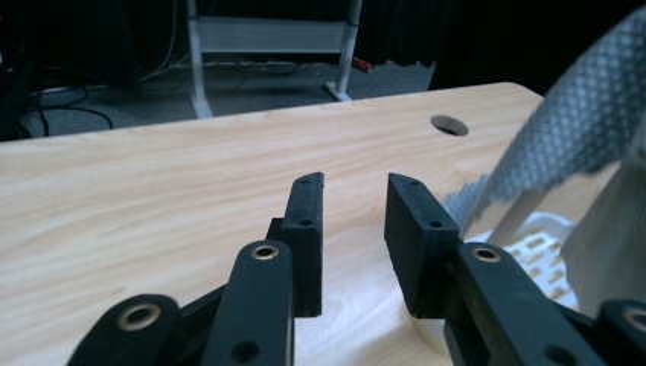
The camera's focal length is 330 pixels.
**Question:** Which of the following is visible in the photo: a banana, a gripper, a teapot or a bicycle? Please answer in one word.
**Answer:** Gripper

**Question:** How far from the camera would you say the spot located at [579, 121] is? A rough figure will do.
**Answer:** Approx. 98 mm.

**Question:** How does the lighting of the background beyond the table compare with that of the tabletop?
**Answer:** The background is darker

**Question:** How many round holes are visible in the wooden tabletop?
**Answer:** One hole

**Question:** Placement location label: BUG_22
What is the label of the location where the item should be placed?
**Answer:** BUG_22

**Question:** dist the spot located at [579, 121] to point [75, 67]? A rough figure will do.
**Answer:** Approx. 1723 mm.

